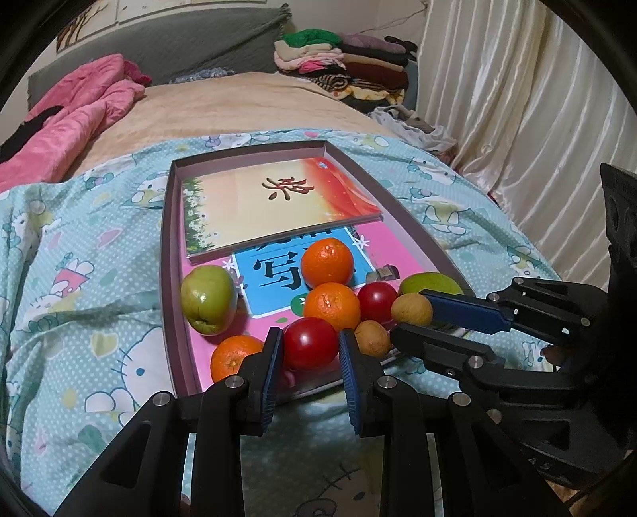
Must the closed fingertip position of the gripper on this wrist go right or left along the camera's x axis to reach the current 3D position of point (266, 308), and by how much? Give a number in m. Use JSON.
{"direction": "left", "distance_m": 0.035}

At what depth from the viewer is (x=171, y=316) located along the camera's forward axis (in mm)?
143

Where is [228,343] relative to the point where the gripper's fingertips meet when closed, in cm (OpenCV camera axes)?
(-4.6, 0.4, -0.5)

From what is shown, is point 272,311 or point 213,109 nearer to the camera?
point 272,311

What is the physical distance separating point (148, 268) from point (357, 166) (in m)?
0.261

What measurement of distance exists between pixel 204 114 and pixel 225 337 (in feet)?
1.986

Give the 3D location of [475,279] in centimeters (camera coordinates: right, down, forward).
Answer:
(17.7, 0.8, 22.7)

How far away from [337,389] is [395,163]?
1.258 feet

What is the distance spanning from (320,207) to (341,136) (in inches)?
10.68

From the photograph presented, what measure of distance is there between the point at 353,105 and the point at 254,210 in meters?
1.472

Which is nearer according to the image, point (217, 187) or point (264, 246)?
point (264, 246)

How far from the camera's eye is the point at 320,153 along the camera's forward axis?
0.333 meters

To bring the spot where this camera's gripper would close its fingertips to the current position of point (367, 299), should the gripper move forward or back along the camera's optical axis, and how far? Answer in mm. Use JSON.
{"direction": "forward", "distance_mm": 36}

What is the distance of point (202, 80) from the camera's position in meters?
1.031

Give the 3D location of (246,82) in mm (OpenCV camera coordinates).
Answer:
(-319, -903, 879)

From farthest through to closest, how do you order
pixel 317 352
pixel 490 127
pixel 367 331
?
pixel 490 127 → pixel 367 331 → pixel 317 352

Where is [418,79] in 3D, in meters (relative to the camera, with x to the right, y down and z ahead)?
(0.725, -1.335, 1.194)

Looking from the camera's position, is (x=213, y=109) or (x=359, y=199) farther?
(x=213, y=109)

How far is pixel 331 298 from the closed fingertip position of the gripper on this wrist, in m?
0.033

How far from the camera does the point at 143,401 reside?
11.8 cm

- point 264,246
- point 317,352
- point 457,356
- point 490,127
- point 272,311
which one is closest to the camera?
point 457,356

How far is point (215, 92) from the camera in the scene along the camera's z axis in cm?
70.5

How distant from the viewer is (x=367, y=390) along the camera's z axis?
0.075 metres

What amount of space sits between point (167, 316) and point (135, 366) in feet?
0.168

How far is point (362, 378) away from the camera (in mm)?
82

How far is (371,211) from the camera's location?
0.256 m

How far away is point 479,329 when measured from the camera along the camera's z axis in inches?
4.41
